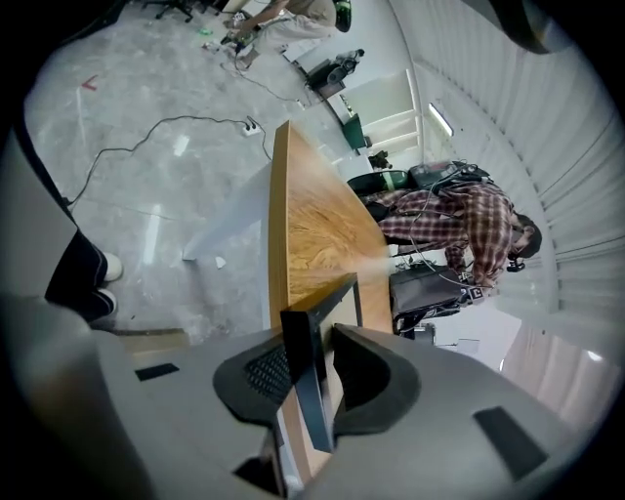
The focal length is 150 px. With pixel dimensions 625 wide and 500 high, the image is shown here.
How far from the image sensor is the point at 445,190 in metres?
0.505

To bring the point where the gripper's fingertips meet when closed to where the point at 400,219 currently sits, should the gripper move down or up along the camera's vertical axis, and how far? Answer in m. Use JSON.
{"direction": "up", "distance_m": 0.198}

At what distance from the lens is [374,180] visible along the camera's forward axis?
2.457 feet

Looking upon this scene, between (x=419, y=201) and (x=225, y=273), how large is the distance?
3.386ft

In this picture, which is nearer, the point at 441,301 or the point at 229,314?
the point at 441,301

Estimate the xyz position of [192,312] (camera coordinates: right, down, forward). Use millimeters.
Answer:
(-572, 285, 539)

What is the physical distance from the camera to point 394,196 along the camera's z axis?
645 millimetres

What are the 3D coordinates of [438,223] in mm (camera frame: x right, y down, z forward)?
(556, -129, 554)

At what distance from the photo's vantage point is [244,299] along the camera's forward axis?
77.9 cm

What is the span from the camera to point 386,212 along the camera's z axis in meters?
0.647

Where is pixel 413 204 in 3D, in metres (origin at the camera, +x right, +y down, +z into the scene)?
(0.437, -0.212, 0.581)

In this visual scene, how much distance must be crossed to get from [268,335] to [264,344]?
1.2 centimetres

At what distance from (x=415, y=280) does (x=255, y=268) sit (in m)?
0.862

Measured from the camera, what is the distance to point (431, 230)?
1.907 ft

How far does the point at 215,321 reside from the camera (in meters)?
0.610

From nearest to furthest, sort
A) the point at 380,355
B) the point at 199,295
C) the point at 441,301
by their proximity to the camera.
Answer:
the point at 380,355, the point at 441,301, the point at 199,295

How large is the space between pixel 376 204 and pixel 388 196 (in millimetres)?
73

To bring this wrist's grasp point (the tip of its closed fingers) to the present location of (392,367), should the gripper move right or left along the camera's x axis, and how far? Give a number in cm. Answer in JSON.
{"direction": "right", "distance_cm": 4.0}

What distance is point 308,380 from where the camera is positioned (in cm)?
7.5

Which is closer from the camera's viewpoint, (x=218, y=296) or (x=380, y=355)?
(x=380, y=355)

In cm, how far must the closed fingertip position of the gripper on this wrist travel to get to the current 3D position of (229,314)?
78.2

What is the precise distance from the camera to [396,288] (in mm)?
529

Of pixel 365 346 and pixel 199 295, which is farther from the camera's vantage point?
pixel 199 295

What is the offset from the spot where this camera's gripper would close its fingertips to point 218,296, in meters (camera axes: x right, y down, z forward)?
(-0.498, 0.178, 0.557)

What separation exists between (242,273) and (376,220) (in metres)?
0.785

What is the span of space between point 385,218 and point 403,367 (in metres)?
0.688

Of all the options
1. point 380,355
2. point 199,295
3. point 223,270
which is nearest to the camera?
point 380,355
